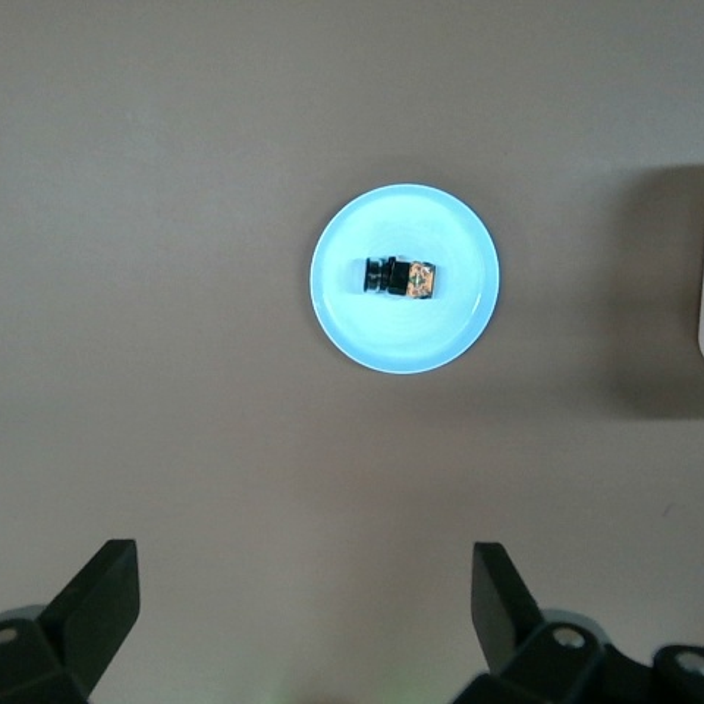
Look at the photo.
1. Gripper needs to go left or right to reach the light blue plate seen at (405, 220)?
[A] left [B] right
B
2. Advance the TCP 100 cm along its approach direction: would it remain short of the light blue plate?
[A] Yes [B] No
B
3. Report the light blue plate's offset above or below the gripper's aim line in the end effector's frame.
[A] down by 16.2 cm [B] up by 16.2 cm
B
